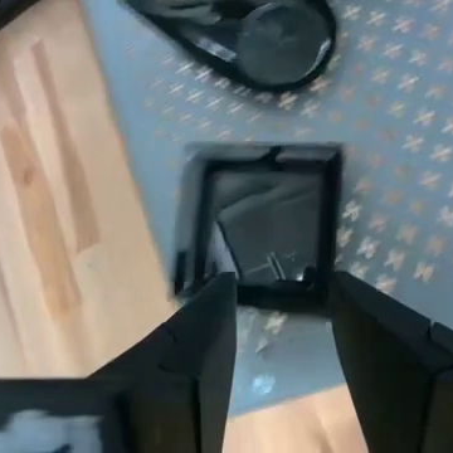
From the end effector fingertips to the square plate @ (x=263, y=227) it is 1.9 inches.
